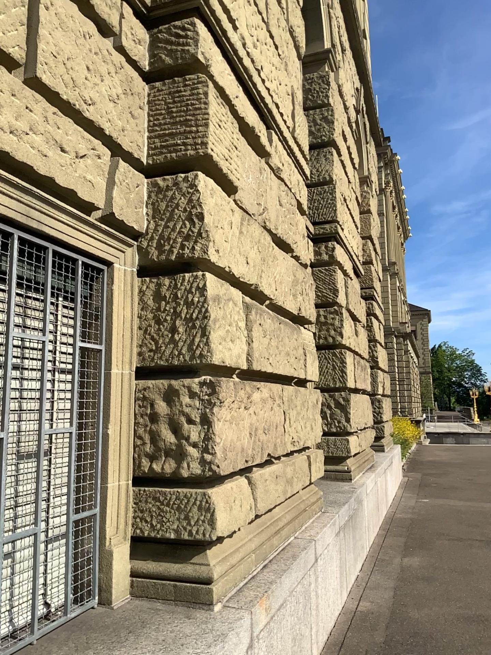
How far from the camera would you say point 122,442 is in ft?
8.23

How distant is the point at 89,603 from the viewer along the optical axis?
236 cm

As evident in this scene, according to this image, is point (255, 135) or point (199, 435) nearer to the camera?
point (199, 435)

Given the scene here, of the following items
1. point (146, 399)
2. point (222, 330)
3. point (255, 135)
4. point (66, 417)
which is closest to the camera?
point (66, 417)

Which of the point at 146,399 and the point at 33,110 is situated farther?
the point at 146,399

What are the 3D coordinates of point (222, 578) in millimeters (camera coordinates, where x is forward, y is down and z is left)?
(2518, 1190, 101)

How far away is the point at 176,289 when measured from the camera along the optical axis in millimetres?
2605

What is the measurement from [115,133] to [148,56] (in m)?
0.55

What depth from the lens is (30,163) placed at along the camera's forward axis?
77.1 inches

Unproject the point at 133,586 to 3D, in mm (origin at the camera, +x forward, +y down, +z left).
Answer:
(2426, 1181, 496)

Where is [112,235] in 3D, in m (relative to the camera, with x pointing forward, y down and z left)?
(2.54, -0.40, 0.61)

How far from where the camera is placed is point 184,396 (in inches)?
99.2

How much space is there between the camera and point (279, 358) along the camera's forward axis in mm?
3576

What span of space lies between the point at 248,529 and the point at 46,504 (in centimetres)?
105

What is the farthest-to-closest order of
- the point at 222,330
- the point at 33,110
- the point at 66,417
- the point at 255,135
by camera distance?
the point at 255,135
the point at 222,330
the point at 66,417
the point at 33,110

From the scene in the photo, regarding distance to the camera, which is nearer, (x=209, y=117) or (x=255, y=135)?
(x=209, y=117)

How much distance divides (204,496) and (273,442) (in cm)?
95

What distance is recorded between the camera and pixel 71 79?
222 cm

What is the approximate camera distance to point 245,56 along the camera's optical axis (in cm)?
354

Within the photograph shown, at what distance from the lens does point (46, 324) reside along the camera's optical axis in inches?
88.0

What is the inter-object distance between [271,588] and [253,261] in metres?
1.80

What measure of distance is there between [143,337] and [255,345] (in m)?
0.79

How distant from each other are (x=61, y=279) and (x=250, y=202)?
151cm
